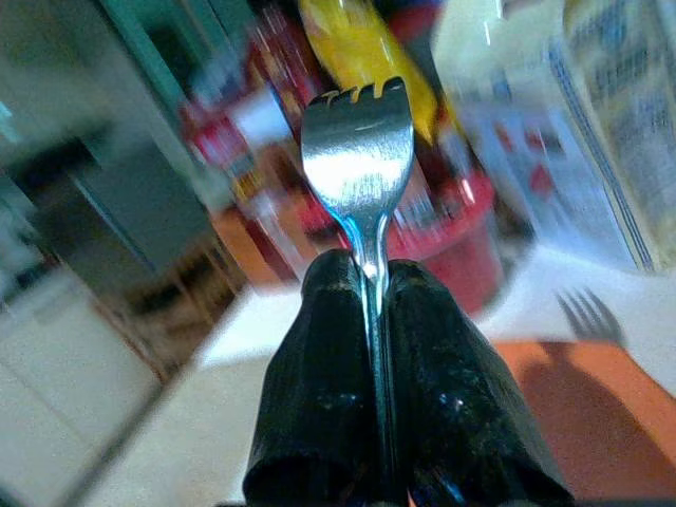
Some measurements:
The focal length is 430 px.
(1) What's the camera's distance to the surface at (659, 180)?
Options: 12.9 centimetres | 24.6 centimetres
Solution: 24.6 centimetres
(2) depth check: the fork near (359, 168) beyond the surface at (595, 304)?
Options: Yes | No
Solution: No
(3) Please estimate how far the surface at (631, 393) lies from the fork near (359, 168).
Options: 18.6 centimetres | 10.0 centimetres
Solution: 18.6 centimetres
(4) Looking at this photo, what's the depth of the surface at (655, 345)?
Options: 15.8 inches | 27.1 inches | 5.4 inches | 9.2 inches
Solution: 9.2 inches
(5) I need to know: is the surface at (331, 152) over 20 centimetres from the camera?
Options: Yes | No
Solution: No
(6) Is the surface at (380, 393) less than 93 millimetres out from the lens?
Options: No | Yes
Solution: Yes
